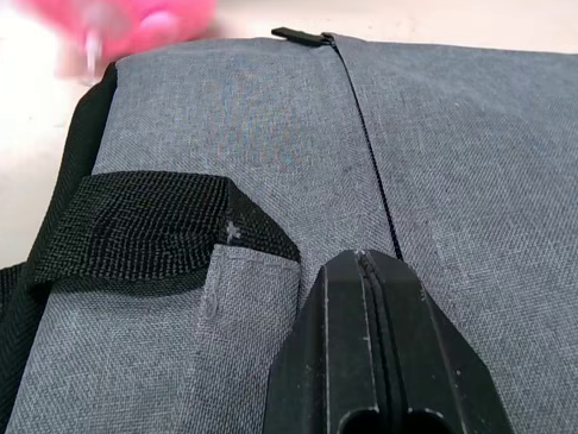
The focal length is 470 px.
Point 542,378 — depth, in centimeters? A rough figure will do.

That's 8 centimeters.

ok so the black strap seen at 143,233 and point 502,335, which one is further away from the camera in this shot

My answer is the black strap seen at 143,233.

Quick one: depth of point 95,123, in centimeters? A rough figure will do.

Looks like 16 centimeters.

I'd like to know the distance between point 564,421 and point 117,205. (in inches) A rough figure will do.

My estimate is 4 inches.

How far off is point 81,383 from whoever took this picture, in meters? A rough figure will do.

Close to 0.09 meters.

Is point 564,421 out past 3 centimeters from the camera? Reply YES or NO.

YES.

